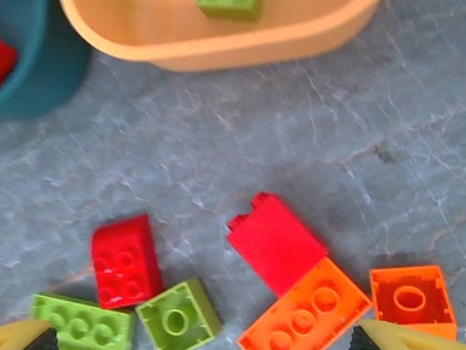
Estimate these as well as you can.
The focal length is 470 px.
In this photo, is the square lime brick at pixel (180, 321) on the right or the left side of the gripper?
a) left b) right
a)
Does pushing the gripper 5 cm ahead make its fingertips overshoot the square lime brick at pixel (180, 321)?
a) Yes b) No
b)
